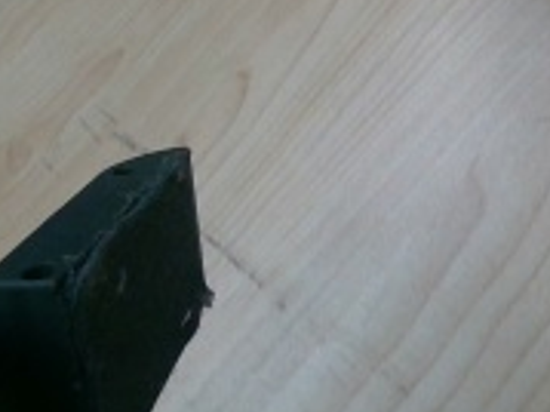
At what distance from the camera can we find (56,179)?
0.271 meters

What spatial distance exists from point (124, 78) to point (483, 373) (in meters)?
0.183

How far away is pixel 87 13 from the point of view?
1.005ft

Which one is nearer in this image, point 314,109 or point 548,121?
point 548,121

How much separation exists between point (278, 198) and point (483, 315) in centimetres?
8.0

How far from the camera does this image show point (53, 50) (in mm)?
305

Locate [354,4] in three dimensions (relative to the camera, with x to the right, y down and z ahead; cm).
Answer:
(3.0, -7.6, 24.9)

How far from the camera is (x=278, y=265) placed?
0.706 feet

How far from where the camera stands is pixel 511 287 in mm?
181

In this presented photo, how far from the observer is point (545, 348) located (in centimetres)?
17.0

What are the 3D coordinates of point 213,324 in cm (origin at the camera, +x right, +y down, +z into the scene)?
(-1.8, 3.7, 21.6)

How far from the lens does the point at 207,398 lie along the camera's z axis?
0.206 m

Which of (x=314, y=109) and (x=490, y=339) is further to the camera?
(x=314, y=109)

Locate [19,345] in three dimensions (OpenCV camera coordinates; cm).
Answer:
(-2.6, 1.5, 7.5)

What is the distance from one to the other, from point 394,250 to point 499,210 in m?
0.034

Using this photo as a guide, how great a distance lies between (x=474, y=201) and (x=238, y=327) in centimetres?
8.3

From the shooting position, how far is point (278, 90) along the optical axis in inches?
9.68

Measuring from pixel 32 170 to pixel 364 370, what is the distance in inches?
6.26

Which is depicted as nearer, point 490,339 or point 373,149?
point 490,339

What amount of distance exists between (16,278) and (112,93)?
215 mm

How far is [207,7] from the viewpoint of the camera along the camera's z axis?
0.280 m
